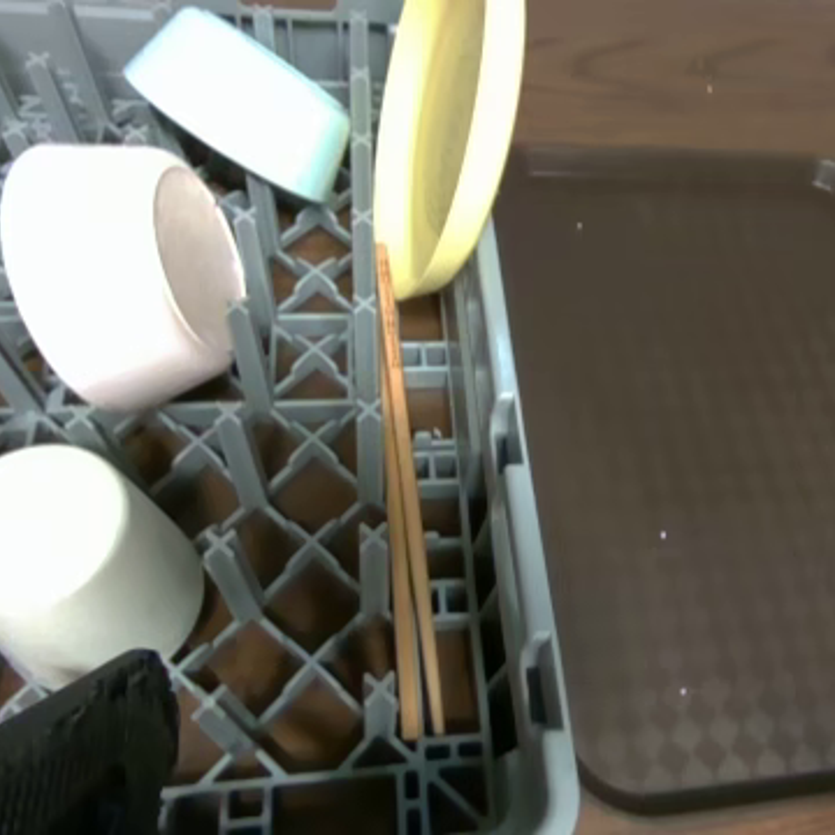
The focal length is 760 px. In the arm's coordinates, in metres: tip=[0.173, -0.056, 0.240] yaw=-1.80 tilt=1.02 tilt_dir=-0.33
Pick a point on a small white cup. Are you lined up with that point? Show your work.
Small white cup: at (70, 567)
Where the gripper would land if lowered straight down: (402, 824)
Error right in the picture ~ -0.114 m
Error up in the picture ~ 0.063 m
Picture right, in the arm's axes = (cos(yaw), sin(yaw)) = (cos(-1.80), sin(-1.80)) = (-0.227, -0.974)
Picture up, in the arm's axes = (-sin(yaw), cos(yaw)) = (0.974, -0.227)
Move = error right * picture right + error up * picture up = -0.114 * (-0.227, -0.974) + 0.063 * (0.974, -0.227) = (0.087, 0.097) m
New position = tip + move = (0.173, -0.056) + (0.087, 0.097) = (0.260, 0.041) m
Length of the move = sqrt(0.087**2 + 0.097**2) = 0.130 m
Lined up (within 0.02 m)? 0.130 >= 0.02, so no
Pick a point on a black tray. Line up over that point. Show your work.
Black tray: at (792, 511)
Where the gripper would land if lowered straight down: (402, 824)
Error right in the picture ~ 0.197 m
Error up in the picture ~ 0.151 m
Picture right, in the arm's axes = (cos(yaw), sin(yaw)) = (cos(-1.80), sin(-1.80)) = (-0.227, -0.974)
Picture up, in the arm's axes = (-sin(yaw), cos(yaw)) = (0.974, -0.227)
Move = error right * picture right + error up * picture up = 0.197 * (-0.227, -0.974) + 0.151 * (0.974, -0.227) = (0.102, -0.226) m
New position = tip + move = (0.173, -0.056) + (0.102, -0.226) = (0.275, -0.282) m
Length of the move = sqrt(0.102**2 + (-0.226)**2) = 0.248 m
Lined up already (within 0.02 m)? 0.248 >= 0.02, so no
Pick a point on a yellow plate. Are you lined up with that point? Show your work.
Yellow plate: at (453, 89)
Where the gripper would land if lowered straight down: (402, 824)
Error right in the picture ~ -0.003 m
Error up in the picture ~ 0.339 m
Picture right, in the arm's axes = (cos(yaw), sin(yaw)) = (cos(-1.80), sin(-1.80)) = (-0.227, -0.974)
Picture up, in the arm's axes = (-sin(yaw), cos(yaw)) = (0.974, -0.227)
Move = error right * picture right + error up * picture up = -0.003 * (-0.227, -0.974) + 0.339 * (0.974, -0.227) = (0.331, -0.074) m
New position = tip + move = (0.173, -0.056) + (0.331, -0.074) = (0.504, -0.130) m
Length of the move = sqrt(0.331**2 + (-0.074)**2) = 0.339 m
Lined up (within 0.02 m)? 0.339 >= 0.02, so no
